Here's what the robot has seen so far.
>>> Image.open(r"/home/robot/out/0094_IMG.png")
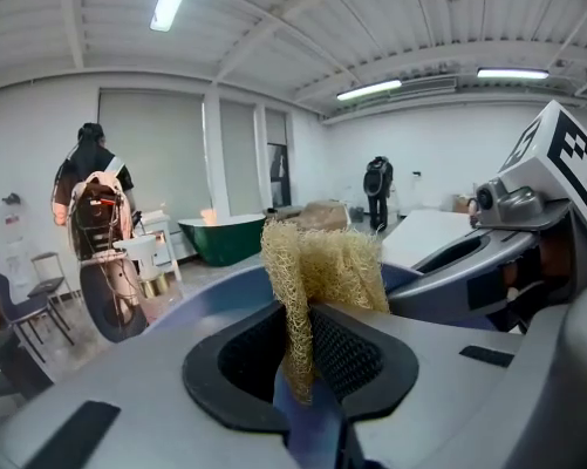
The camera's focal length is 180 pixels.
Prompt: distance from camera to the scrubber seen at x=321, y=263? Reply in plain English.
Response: It's 0.09 meters away.

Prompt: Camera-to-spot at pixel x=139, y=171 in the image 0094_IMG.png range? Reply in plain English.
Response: Looks like 1.83 meters.

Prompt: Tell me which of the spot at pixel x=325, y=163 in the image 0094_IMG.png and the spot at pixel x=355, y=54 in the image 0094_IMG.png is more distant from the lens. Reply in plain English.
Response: The spot at pixel x=325, y=163 in the image 0094_IMG.png is further away.

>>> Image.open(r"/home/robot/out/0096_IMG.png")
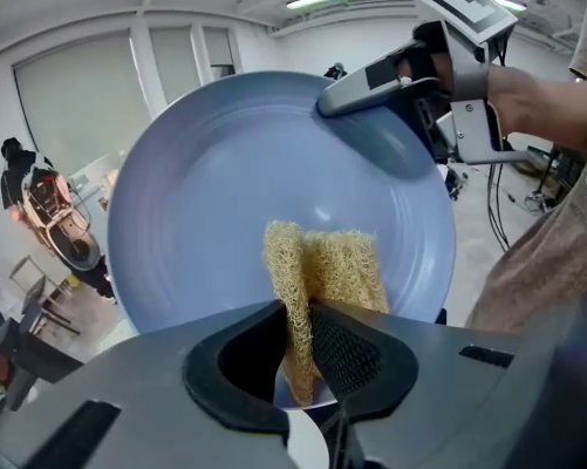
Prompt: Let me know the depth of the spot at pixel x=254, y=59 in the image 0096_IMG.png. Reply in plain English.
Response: I'd estimate 2.63 meters.

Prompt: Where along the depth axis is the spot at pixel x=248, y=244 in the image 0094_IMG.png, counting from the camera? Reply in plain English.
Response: That's 2.47 meters.

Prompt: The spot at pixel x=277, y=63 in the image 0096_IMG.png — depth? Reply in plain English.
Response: I'd say 3.12 meters.

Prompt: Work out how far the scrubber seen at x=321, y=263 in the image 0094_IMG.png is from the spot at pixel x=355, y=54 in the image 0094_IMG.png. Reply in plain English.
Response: Approximately 3.30 meters.

